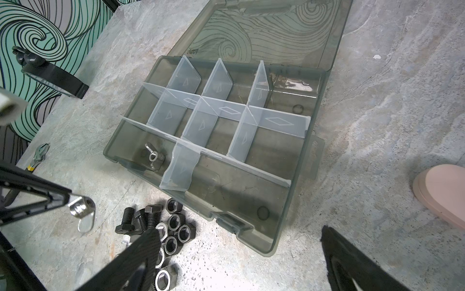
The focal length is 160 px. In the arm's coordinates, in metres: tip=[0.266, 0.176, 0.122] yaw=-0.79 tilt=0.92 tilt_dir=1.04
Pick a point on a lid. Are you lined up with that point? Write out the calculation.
Lid: at (289, 32)
Going straight down, the gripper lands at: (268, 228)
Error right in the picture ~ 0.062 m
Error up in the picture ~ 0.291 m
Picture right, in the arm's axes = (cos(yaw), sin(yaw)) = (cos(-0.79), sin(-0.79)) = (0.704, -0.710)
Picture up, in the arm's axes = (-sin(yaw), cos(yaw)) = (0.710, 0.704)
Move = error right * picture right + error up * picture up = 0.062 * (0.704, -0.710) + 0.291 * (0.710, 0.704) = (0.250, 0.161) m
Target = tip + move = (0.266, 0.176) + (0.250, 0.161) = (0.516, 0.337) m
Distance to move = sqrt(0.250**2 + 0.161**2) = 0.297 m
Lined up (within 0.02 m)? 0.297 >= 0.02, so no
